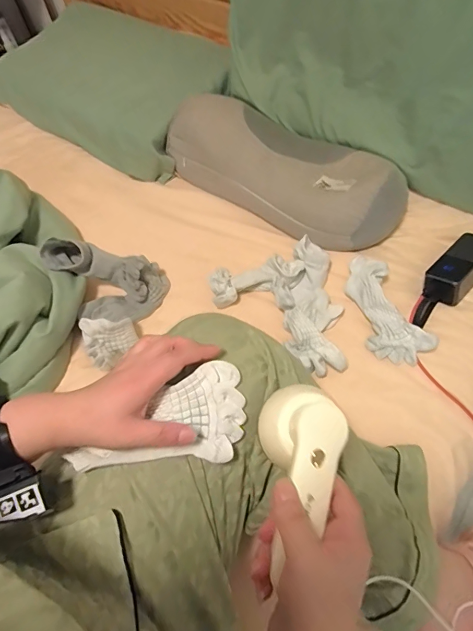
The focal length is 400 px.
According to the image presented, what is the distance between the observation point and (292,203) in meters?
0.698

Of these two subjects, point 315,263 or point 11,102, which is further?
point 11,102

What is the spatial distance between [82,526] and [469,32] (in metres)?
0.762

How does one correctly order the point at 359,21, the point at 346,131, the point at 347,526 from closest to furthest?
the point at 347,526, the point at 359,21, the point at 346,131

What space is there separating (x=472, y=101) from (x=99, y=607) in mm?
763

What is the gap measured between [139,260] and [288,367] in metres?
0.334

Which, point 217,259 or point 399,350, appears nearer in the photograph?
point 399,350

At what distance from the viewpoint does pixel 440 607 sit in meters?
0.425

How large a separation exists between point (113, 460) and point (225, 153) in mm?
609

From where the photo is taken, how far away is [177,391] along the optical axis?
14.90 inches

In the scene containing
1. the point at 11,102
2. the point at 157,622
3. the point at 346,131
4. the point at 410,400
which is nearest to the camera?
the point at 157,622

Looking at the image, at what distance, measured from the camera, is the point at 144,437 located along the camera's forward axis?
34.5 cm

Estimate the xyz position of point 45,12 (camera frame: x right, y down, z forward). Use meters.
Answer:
(-0.704, -1.113, 1.454)

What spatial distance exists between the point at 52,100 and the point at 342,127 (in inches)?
28.05

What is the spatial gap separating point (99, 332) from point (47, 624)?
0.385 meters

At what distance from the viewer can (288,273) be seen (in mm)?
641

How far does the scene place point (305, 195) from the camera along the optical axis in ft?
2.240

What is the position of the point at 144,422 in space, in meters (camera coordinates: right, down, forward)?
(-0.081, 0.095, 0.349)

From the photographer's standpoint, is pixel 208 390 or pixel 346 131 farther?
pixel 346 131

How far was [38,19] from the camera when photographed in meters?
1.455

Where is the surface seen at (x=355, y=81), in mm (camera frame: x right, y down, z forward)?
(200, -394, 665)

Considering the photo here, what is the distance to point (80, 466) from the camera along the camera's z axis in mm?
367

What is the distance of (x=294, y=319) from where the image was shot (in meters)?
0.577
